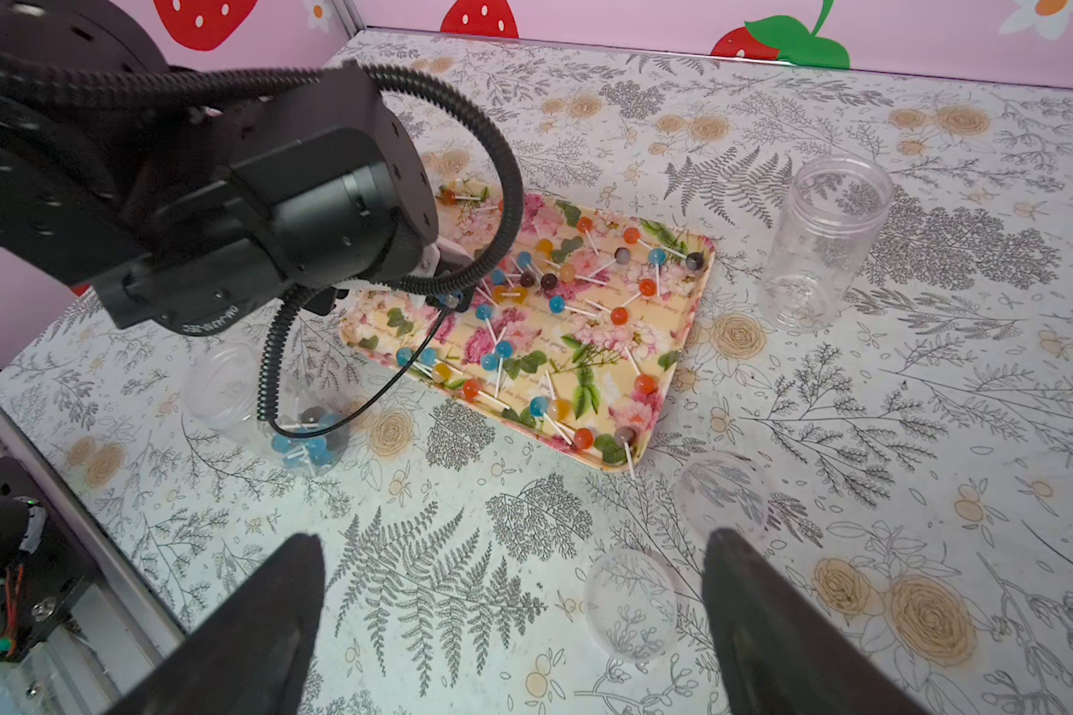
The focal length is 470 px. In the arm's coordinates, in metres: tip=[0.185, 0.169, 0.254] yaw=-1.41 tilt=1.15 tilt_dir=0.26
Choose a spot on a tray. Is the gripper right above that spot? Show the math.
Tray: pixel (672, 332)
Where the gripper would land: (600, 651)
Offset right in the image: about 0.081 m
Offset up in the image: about 0.195 m
Image right, in the arm's axes = (cos(yaw), sin(yaw)) = (cos(-1.41), sin(-1.41)) = (0.160, -0.987)
Image up, in the arm's axes = (-sin(yaw), cos(yaw)) = (0.987, 0.160)
Move = offset right * image right + offset up * image up = 0.081 * (0.160, -0.987) + 0.195 * (0.987, 0.160) = (0.205, -0.049) m
Target = tip + move = (0.185, 0.169) + (0.205, -0.049) = (0.390, 0.120) m
Distance to move = sqrt(0.205^2 + (-0.049)^2) = 0.211 m
Lined up (within 0.02 m)? 0.211 >= 0.02, so no
